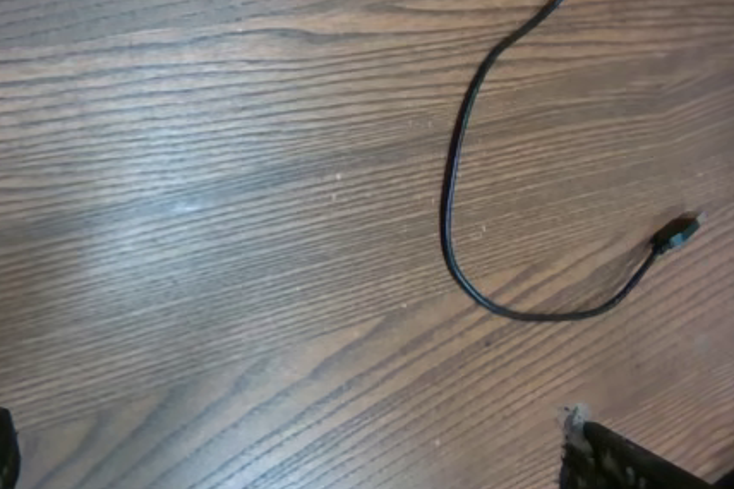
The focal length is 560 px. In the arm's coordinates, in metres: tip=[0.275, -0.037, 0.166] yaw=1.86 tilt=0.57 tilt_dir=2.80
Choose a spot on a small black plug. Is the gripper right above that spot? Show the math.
Small black plug: pixel (676, 234)
Where the gripper would land: (161, 314)
Error right in the image ≈ 0.342 m
Error up in the image ≈ 0.044 m
Image right, in the arm's axes = (cos(yaw), sin(yaw)) = (cos(1.86), sin(1.86)) = (-0.285, 0.958)
Image up, in the arm's axes = (-sin(yaw), cos(yaw)) = (-0.958, -0.285)
Move = error right * image right + error up * image up = 0.342 * (-0.285, 0.958) + 0.044 * (-0.958, -0.285) = (-0.140, 0.315) m
Goal = tip + move = (0.275, -0.037) + (-0.140, 0.315) = (0.135, 0.278) m
Distance to move = sqrt((-0.140)^2 + 0.315^2) = 0.345 m
Lined up (within 0.02 m)? 0.345 >= 0.02, so no
